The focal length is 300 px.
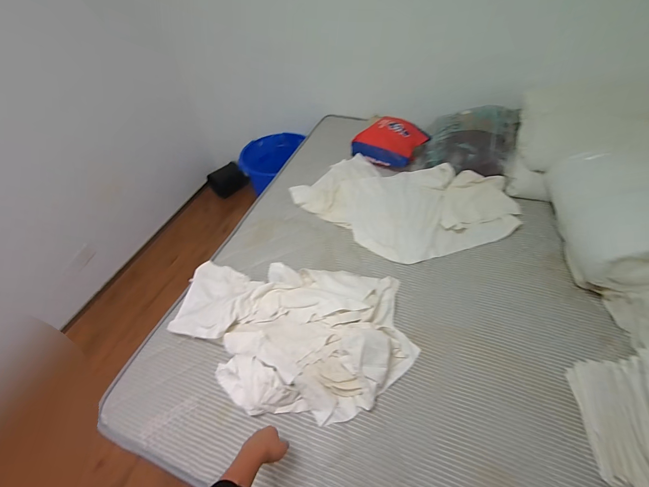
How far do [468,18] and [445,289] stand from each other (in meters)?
1.608

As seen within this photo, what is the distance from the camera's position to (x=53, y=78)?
145.4cm

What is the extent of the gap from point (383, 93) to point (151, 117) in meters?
1.632

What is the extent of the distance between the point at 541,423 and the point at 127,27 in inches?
100.78

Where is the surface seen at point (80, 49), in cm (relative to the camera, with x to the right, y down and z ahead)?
(-127.3, -101.0, 155.8)

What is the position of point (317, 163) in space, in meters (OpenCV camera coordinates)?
(-0.037, -0.428, 1.593)

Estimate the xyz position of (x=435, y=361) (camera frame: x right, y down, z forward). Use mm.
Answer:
(342, 363, 906)

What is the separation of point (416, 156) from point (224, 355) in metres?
1.213

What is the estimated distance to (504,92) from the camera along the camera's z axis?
1660mm

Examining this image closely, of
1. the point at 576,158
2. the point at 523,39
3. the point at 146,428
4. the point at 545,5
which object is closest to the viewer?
the point at 146,428

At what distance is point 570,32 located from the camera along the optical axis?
127.8cm

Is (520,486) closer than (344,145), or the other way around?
(520,486)

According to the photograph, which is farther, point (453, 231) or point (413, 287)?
point (453, 231)

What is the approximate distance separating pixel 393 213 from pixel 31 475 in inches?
68.71

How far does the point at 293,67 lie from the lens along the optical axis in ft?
7.481

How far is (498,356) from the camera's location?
35.98 inches

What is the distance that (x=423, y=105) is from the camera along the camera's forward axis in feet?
6.960

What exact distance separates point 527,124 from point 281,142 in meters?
1.391

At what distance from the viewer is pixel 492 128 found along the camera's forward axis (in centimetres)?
126.0

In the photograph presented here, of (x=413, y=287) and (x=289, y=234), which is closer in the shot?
(x=413, y=287)

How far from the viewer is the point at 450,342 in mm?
940

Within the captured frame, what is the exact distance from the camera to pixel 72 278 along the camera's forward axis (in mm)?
1602

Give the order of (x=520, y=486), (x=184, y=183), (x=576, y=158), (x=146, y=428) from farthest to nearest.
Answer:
(x=184, y=183) → (x=576, y=158) → (x=146, y=428) → (x=520, y=486)
